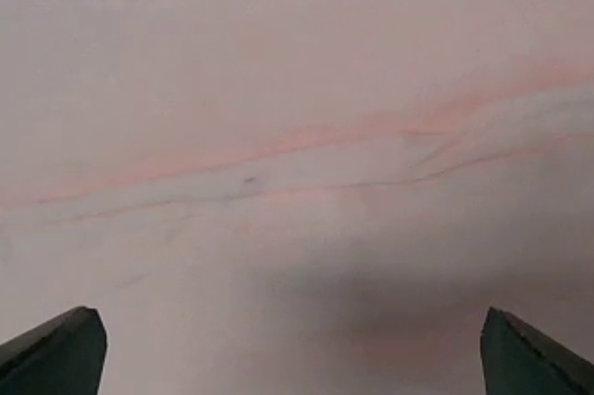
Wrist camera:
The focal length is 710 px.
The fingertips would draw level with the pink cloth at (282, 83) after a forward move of 10.7 centimeters.
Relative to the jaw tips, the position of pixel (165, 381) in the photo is lower.
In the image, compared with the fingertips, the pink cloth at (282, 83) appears higher.
